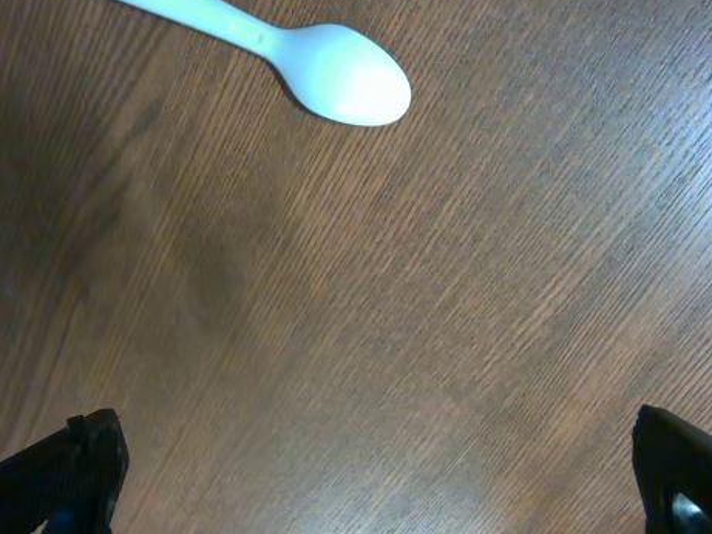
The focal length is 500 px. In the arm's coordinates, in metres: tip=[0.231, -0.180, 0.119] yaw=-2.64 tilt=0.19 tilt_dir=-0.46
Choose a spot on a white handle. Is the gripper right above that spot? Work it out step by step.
White handle: at (204, 17)
Where the gripper would land: (400, 256)
Offset right in the image ≈ -0.078 m
Offset up in the image ≈ 0.097 m
Image right, in the arm's axes = (cos(yaw), sin(yaw)) = (cos(-2.64), sin(-2.64)) = (-0.877, -0.481)
Image up, in the arm's axes = (-sin(yaw), cos(yaw)) = (0.481, -0.877)
Move = offset right * image right + offset up * image up = -0.078 * (-0.877, -0.481) + 0.097 * (0.481, -0.877) = (0.115, -0.048) m
Goal = tip + move = (0.231, -0.180) + (0.115, -0.048) = (0.346, -0.228) m
Length of the move = sqrt(0.115^2 + (-0.048)^2) = 0.125 m
Lined up (within 0.02 m)? 0.125 >= 0.02, so no
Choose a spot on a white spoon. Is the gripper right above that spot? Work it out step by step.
White spoon: at (345, 77)
Where the gripper would land: (400, 256)
Offset right in the image ≈ -0.022 m
Offset up in the image ≈ 0.074 m
Image right, in the arm's axes = (cos(yaw), sin(yaw)) = (cos(-2.64), sin(-2.64)) = (-0.877, -0.481)
Image up, in the arm's axes = (-sin(yaw), cos(yaw)) = (0.481, -0.877)
Move = offset right * image right + offset up * image up = -0.022 * (-0.877, -0.481) + 0.074 * (0.481, -0.877) = (0.055, -0.054) m
Goal = tip + move = (0.231, -0.180) + (0.055, -0.054) = (0.286, -0.234) m
Length of the move = sqrt(0.055^2 + (-0.054)^2) = 0.077 m
Lined up (within 0.02 m)? 0.077 >= 0.02, so no
